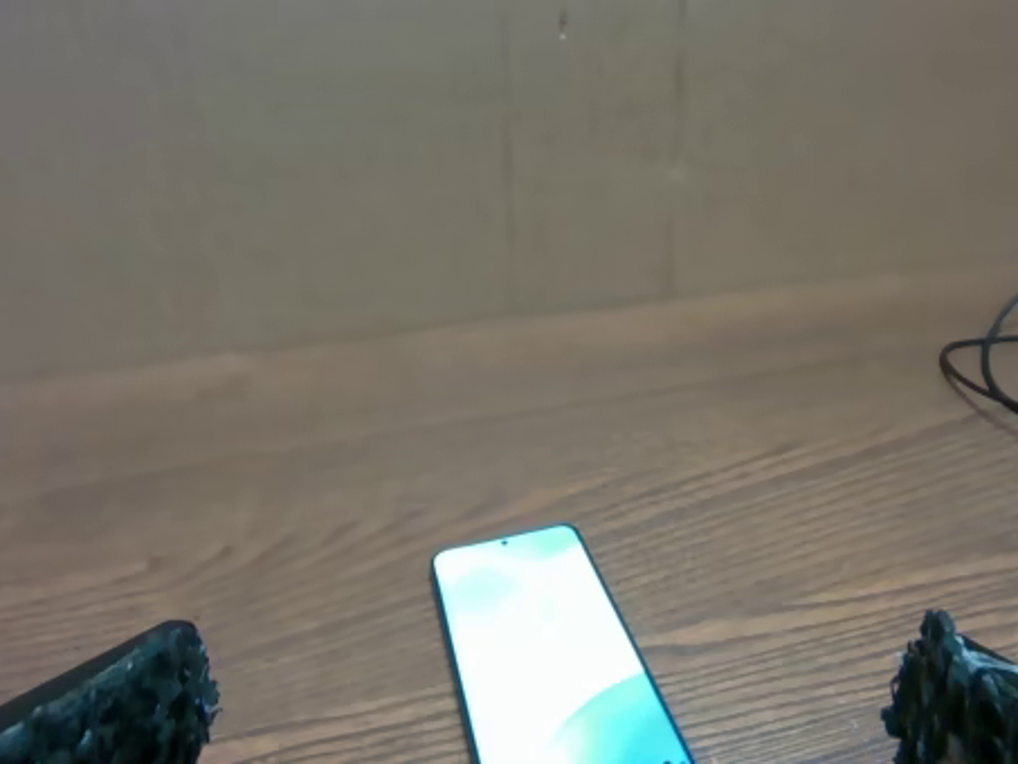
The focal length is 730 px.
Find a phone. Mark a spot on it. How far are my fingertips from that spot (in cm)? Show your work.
Where the fingertips would meet: pixel (560, 664), depth ≈ 9.5 cm
Phone: pixel (578, 744), depth ≈ 26.6 cm
Forward = object depth - fingertip depth = 26.6 - 9.5 = 17.1 cm
Right of the fingertips ≈ 0.5 cm
Down from the fingertips ≈ 9.0 cm
Distance = √(forward² + right² + down²) = √(17.1² + 0.5² + 9.0²) = 19.3 cm
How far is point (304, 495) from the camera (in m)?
0.41
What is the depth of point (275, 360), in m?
0.57
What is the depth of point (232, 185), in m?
0.52
